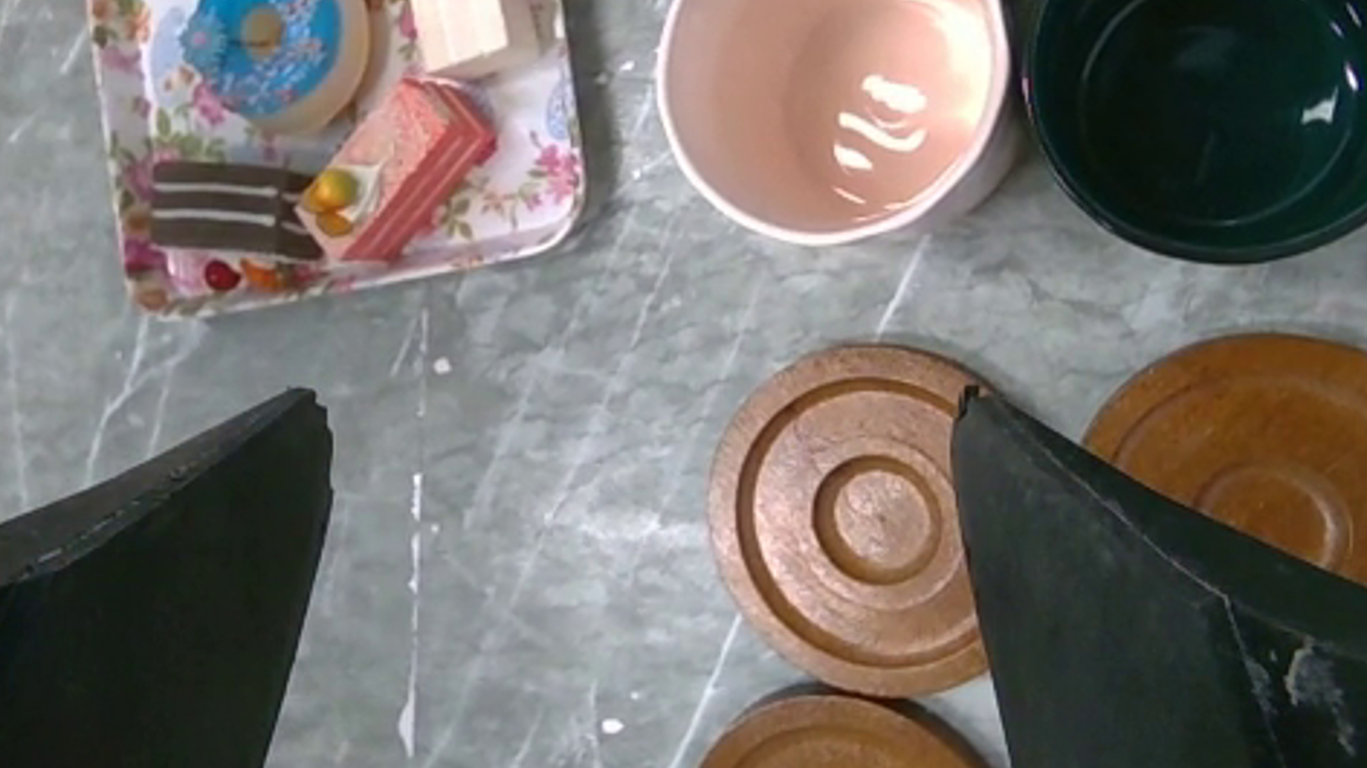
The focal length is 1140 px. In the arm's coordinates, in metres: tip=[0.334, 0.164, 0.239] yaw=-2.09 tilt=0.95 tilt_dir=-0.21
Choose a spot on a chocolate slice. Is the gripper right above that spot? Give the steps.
Chocolate slice: at (209, 207)
Spot straight below the gripper: (956, 337)
Gap right in the image ~ -0.268 m
Gap up in the image ~ 0.046 m
Image right, in the arm's axes = (cos(yaw), sin(yaw)) = (cos(-2.09), sin(-2.09)) = (-0.496, -0.868)
Image up, in the arm's axes = (-sin(yaw), cos(yaw)) = (0.868, -0.496)
Move = gap right * image right + gap up * image up = -0.268 * (-0.496, -0.868) + 0.046 * (0.868, -0.496) = (0.173, 0.210) m
Target = tip + move = (0.334, 0.164) + (0.173, 0.210) = (0.507, 0.374) m
Length of the move = sqrt(0.173**2 + 0.210**2) = 0.272 m
Lined up (within 0.02 m)? 0.272 >= 0.02, so no
